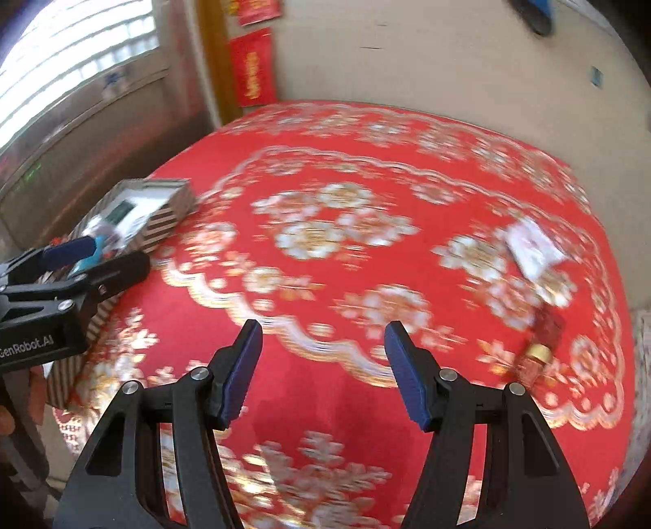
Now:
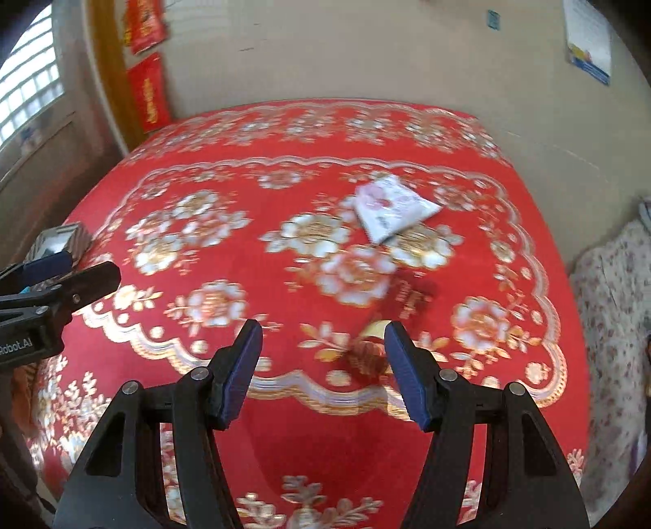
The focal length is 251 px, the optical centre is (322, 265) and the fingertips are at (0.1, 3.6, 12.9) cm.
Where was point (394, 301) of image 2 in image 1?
[543, 331]
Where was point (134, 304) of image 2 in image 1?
[282, 290]
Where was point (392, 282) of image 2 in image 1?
[537, 314]
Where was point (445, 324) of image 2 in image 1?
[566, 353]
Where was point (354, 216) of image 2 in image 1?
[506, 249]
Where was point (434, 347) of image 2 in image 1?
[561, 371]
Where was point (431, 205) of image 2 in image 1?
[558, 252]
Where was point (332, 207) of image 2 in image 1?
[487, 236]
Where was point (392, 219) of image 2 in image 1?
[541, 260]
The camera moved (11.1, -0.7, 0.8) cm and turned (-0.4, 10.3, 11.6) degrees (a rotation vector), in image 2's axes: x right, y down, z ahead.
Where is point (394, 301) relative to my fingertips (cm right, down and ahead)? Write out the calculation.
Match in image 1: (543, 331)
Lens distortion: too large to triangulate
Depth by eye ≈ 15.9 cm
Right of the camera = (x − centre x) × depth / focal length = (394 − 322) × 15.9 / 251 = 4.6 cm
Down from the camera = (y − centre y) × depth / focal length = (301 − 265) × 15.9 / 251 = 2.3 cm
Offset = (right, down, depth) − fingertips = (4.6, 2.3, 15.9) − (0.1, 3.6, 12.9) = (4.5, -1.3, 3.0) cm
Would the fingertips close on that exact spot? no
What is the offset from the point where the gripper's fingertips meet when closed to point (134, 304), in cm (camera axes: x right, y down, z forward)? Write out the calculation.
Match in image 1: (282, 290)
Lens distortion: too large to triangulate
Depth by eye ≈ 18.4 cm
Right of the camera ≈ -17.6 cm
Down from the camera ≈ 3.6 cm
Offset = (right, down, depth) − fingertips = (-17.6, 3.6, 18.4) − (0.1, 3.6, 12.9) = (-17.7, 0.0, 5.5) cm
Would the fingertips close on that exact spot? no
